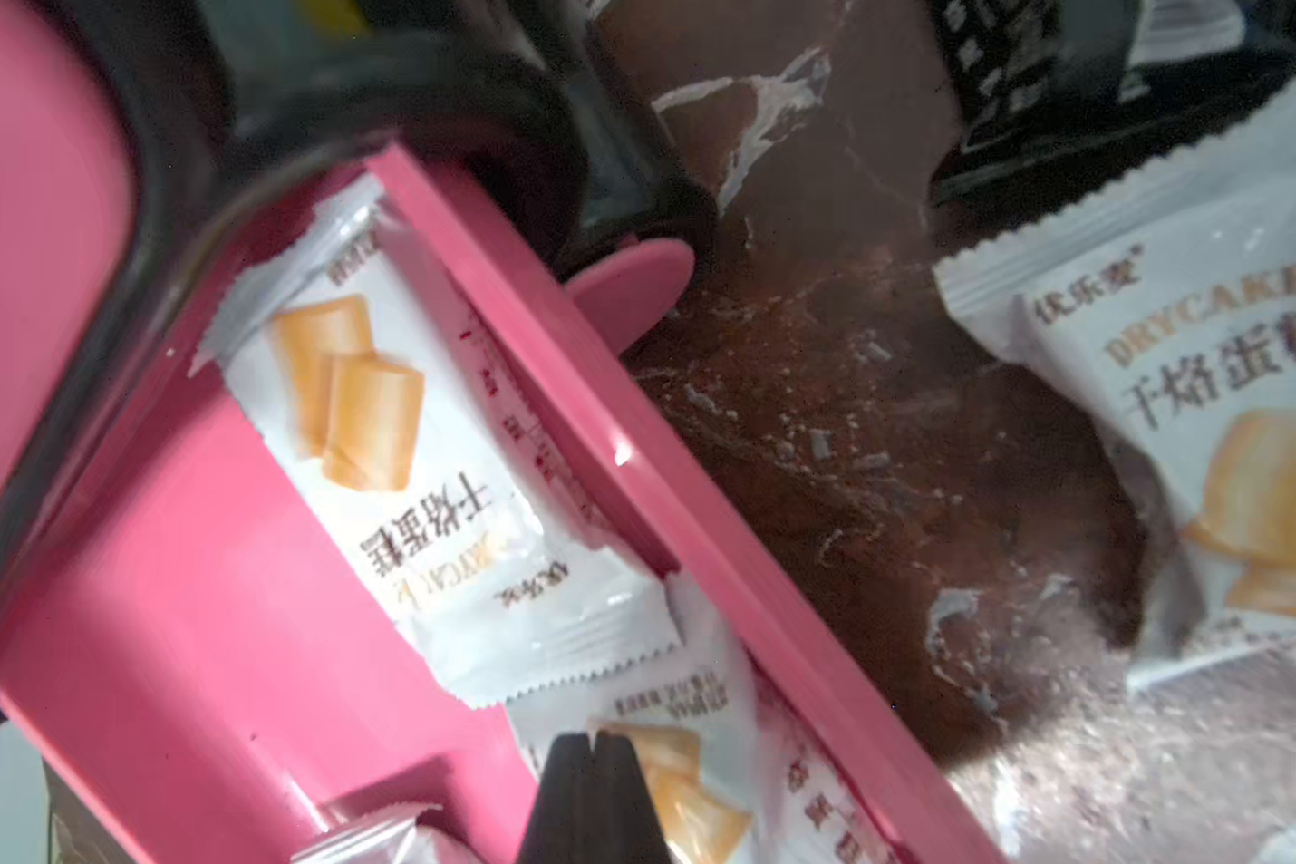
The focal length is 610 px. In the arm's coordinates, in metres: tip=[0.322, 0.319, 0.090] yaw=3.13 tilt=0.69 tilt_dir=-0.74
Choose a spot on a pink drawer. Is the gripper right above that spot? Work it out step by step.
Pink drawer: pixel (182, 616)
Spot straight below the gripper: (743, 618)
Gap right in the picture ≈ -0.129 m
Gap up in the picture ≈ -0.001 m
Picture right, in the arm's axes = (cos(yaw), sin(yaw)) = (cos(3.13), sin(3.13)) = (-1.000, 0.012)
Picture up, in the arm's axes = (-sin(yaw), cos(yaw)) = (-0.012, -1.000)
Move = gap right * picture right + gap up * picture up = -0.129 * (-1.000, 0.012) + (-0.001) * (-0.012, -1.000) = (0.129, -0.001) m
Target = tip + move = (0.322, 0.319) + (0.129, -0.001) = (0.451, 0.318) m
Distance to move = sqrt(0.129^2 + (-0.001)^2) = 0.129 m
Lined up (within 0.02 m)? 0.129 >= 0.02, so no
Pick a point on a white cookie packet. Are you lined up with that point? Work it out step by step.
White cookie packet: pixel (729, 786)
Spot straight below the gripper: (743, 618)
Gap right in the picture ≈ 0.018 m (measured in the arm's xy plane; from this camera angle, the point appears left of the landing spot)
Gap up in the picture ≈ -0.003 m
Picture right, in the arm's axes = (cos(yaw), sin(yaw)) = (cos(3.13), sin(3.13)) = (-1.000, 0.012)
Picture up, in the arm's axes = (-sin(yaw), cos(yaw)) = (-0.012, -1.000)
Move = gap right * picture right + gap up * picture up = 0.018 * (-1.000, 0.012) + (-0.003) * (-0.012, -1.000) = (-0.018, 0.003) m
Target = tip + move = (0.322, 0.319) + (-0.018, 0.003) = (0.304, 0.322) m
Distance to move = sqrt((-0.018)^2 + 0.003^2) = 0.018 m
Lined up (within 0.02 m)? 0.018 < 0.02, so yes
